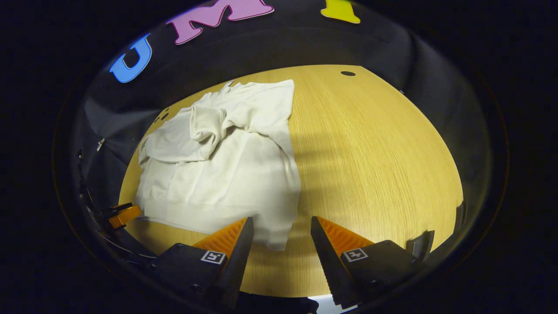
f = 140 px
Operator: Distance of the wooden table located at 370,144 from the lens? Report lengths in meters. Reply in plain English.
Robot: Relative to the camera, the wooden table located at 370,144 sits at a depth of 0.209 m.
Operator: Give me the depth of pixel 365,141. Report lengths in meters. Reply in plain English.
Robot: From where the picture was taken, pixel 365,141 is about 0.215 m away.
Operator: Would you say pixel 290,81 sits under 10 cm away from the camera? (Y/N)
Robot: N
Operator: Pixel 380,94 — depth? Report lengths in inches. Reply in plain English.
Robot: In this image, the depth of pixel 380,94 is roughly 11.3 in.
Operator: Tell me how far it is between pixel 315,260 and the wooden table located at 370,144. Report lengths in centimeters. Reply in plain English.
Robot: distance from pixel 315,260 to the wooden table located at 370,144 is roughly 22.4 cm
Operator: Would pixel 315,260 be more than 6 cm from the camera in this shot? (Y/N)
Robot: Y
